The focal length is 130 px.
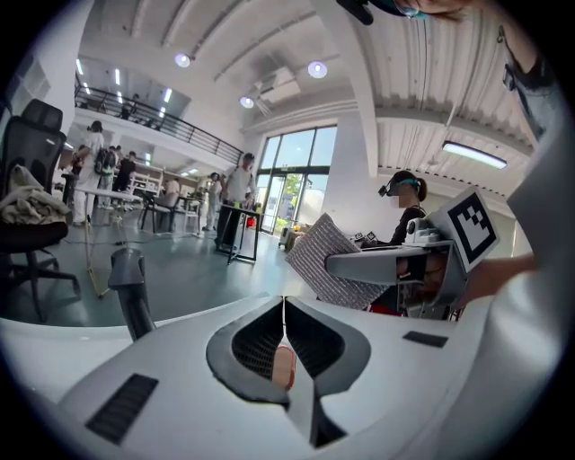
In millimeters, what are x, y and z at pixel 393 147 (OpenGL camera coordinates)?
(2107, 1482, -1954)

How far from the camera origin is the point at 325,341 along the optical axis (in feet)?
0.206

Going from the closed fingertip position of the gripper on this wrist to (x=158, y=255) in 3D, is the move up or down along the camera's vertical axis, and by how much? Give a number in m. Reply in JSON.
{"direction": "down", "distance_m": 0.308}

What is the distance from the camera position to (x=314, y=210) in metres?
4.031

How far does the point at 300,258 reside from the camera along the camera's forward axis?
0.174 meters

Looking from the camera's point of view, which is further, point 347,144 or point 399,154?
point 347,144

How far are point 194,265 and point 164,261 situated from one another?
1.117 ft

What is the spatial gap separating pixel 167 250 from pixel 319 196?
12.679ft

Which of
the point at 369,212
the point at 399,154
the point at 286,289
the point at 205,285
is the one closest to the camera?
the point at 205,285

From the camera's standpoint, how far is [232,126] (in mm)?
5193

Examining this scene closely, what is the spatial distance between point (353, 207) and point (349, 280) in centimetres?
348.2

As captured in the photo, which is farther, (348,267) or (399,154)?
(399,154)

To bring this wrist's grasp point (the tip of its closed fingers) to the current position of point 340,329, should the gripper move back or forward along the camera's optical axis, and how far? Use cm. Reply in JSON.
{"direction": "back", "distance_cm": 5.0}

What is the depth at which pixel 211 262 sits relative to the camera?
1560mm

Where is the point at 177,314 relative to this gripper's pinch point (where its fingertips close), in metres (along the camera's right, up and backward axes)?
(-0.707, -0.533, -0.548)

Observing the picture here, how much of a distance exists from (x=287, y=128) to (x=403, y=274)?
6.041 m

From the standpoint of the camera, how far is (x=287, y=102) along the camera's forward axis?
4.160 m

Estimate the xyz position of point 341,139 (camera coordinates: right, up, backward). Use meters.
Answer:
(1.721, 2.536, -3.445)

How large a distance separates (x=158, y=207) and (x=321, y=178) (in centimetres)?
417.7

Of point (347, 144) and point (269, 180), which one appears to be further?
point (269, 180)

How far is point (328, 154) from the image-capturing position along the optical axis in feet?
12.887

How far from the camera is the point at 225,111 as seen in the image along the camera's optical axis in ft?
15.337

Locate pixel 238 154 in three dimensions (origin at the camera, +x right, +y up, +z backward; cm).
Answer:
(-213.9, 333.0, -583.1)

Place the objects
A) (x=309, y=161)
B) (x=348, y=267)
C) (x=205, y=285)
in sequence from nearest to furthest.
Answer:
(x=348, y=267) < (x=205, y=285) < (x=309, y=161)

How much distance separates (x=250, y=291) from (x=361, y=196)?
322.7 cm

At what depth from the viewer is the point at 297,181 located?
4.477 meters

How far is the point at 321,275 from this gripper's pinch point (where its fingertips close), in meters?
0.061
